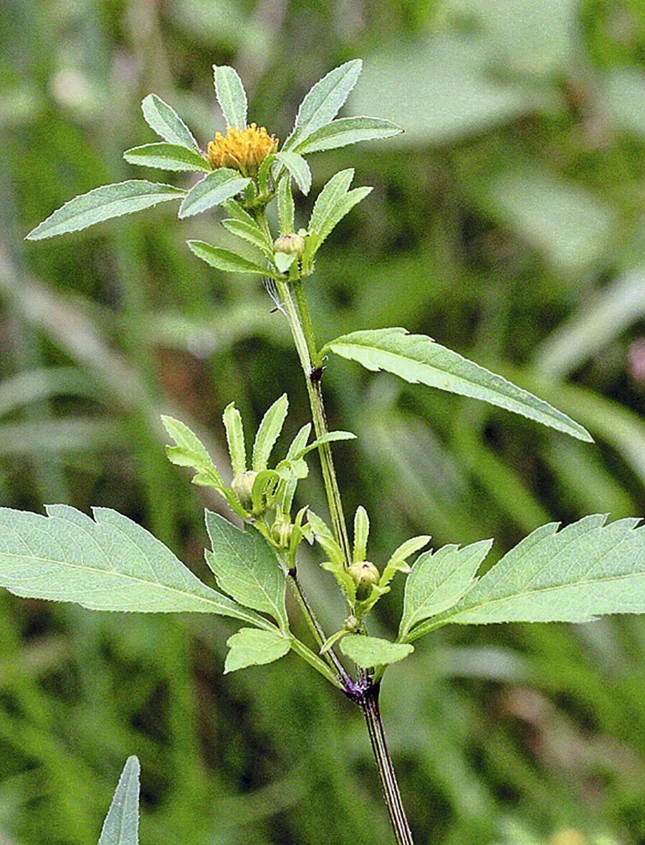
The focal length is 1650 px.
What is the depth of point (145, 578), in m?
0.293
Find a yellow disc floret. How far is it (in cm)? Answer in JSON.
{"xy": [241, 149], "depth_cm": 29.1}
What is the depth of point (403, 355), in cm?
29.4
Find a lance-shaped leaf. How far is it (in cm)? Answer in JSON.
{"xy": [446, 374], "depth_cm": 28.9}
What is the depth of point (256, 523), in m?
0.295
